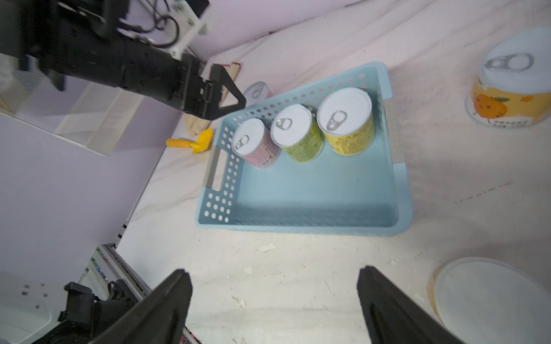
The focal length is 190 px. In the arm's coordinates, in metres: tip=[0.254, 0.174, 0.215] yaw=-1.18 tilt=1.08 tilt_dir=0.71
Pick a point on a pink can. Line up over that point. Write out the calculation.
Pink can: at (253, 145)
Going straight down, the gripper lands at: (353, 286)
Error right in the picture ≈ -0.118 m
Error up in the picture ≈ 0.203 m
Picture right, in the arm's axes = (cos(yaw), sin(yaw)) = (cos(-1.18), sin(-1.18)) = (0.381, -0.925)
Picture up, in the arm's axes = (-sin(yaw), cos(yaw)) = (0.925, 0.381)
Move = error right × picture right + error up × picture up = -0.118 × (0.381, -0.925) + 0.203 × (0.925, 0.381) = (0.143, 0.186) m
Goal = tip + move = (0.254, 0.174) + (0.143, 0.186) = (0.397, 0.360) m
Length of the move = √(0.143² + 0.186²) = 0.235 m
Lined up before moving (within 0.02 m)? 0.235 ≥ 0.02, so no
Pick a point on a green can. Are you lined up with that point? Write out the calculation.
Green can: at (295, 132)
Going straight down, the gripper lands at: (353, 286)
Error right in the picture ≈ -0.037 m
Error up in the picture ≈ 0.199 m
Picture right, in the arm's axes = (cos(yaw), sin(yaw)) = (cos(-1.18), sin(-1.18)) = (0.381, -0.925)
Picture up, in the arm's axes = (-sin(yaw), cos(yaw)) = (0.925, 0.381)
Move = error right × picture right + error up × picture up = -0.037 × (0.381, -0.925) + 0.199 × (0.925, 0.381) = (0.170, 0.110) m
Goal = tip + move = (0.254, 0.174) + (0.170, 0.110) = (0.424, 0.284) m
Length of the move = √(0.170² + 0.110²) = 0.202 m
Lined up (within 0.02 m)? 0.202 ≥ 0.02, so no
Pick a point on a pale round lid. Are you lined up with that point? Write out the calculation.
Pale round lid: at (345, 109)
Going straight down, the gripper lands at: (353, 286)
Error right in the picture ≈ 0.041 m (measured in the arm's xy plane; from this camera angle, the point appears left of the landing spot)
Error up in the picture ≈ 0.205 m
Picture right, in the arm's axes = (cos(yaw), sin(yaw)) = (cos(-1.18), sin(-1.18)) = (0.381, -0.925)
Picture up, in the arm's axes = (-sin(yaw), cos(yaw)) = (0.925, 0.381)
Move = error right × picture right + error up × picture up = 0.041 × (0.381, -0.925) + 0.205 × (0.925, 0.381) = (0.205, 0.040) m
Goal = tip + move = (0.254, 0.174) + (0.205, 0.040) = (0.459, 0.214) m
Length of the move = √(0.205² + 0.040²) = 0.209 m
Lined up (within 0.02 m)? 0.209 ≥ 0.02, so no
